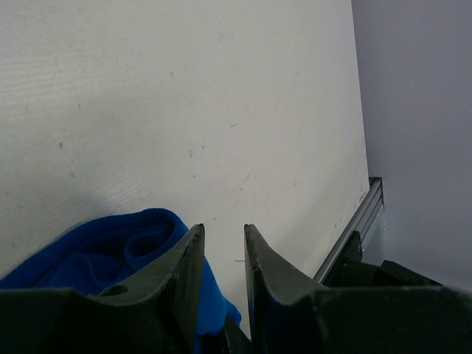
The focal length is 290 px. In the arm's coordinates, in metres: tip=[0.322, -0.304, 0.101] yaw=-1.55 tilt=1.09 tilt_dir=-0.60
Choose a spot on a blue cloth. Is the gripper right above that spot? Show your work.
Blue cloth: at (99, 254)
Where the gripper would land: (147, 211)
Error right in the picture ≈ -0.028 m
Error up in the picture ≈ -0.025 m
Picture right, in the arm's axes = (cos(yaw), sin(yaw)) = (cos(-1.55), sin(-1.55)) = (0.021, -1.000)
Picture up, in the arm's axes = (-sin(yaw), cos(yaw)) = (1.000, 0.021)
Move = error right × picture right + error up × picture up = -0.028 × (0.021, -1.000) + (-0.025) × (1.000, 0.021) = (-0.026, 0.027) m
New position = tip + move = (0.322, -0.304) + (-0.026, 0.027) = (0.296, -0.277) m
Length of the move = √((-0.026)² + 0.027²) = 0.037 m
Lined up (within 0.02 m)? 0.037 ≥ 0.02, so no
